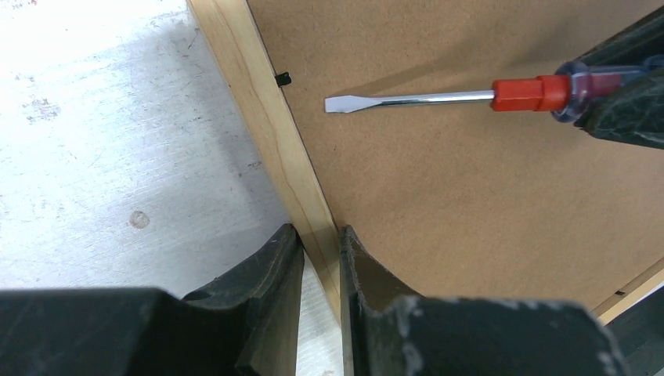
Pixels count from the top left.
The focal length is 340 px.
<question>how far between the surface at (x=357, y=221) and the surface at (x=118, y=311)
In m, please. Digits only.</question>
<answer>0.13</answer>
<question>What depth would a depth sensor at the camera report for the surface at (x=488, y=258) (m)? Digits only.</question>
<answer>0.20</answer>
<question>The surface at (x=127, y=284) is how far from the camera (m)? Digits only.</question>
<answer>0.13</answer>
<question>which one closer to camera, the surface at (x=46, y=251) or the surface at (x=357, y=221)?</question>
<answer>surface at (x=46, y=251)</answer>
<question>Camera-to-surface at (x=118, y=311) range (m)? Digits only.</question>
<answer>0.03</answer>
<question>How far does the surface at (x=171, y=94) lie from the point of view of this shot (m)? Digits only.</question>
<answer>0.12</answer>
